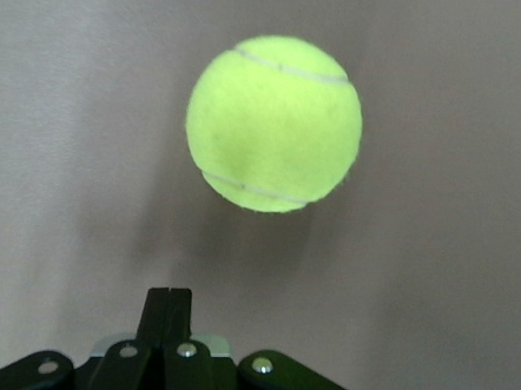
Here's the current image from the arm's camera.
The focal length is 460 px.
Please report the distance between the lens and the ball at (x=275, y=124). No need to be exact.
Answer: 16 cm
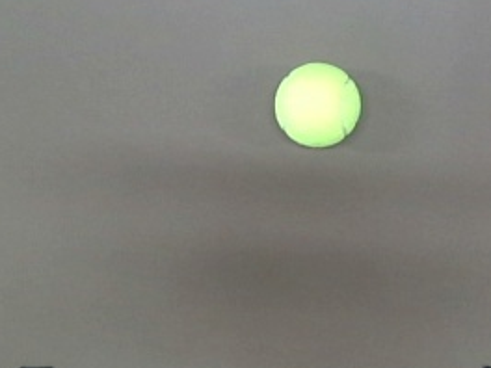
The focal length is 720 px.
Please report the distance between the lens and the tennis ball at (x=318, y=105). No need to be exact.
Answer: 54 cm
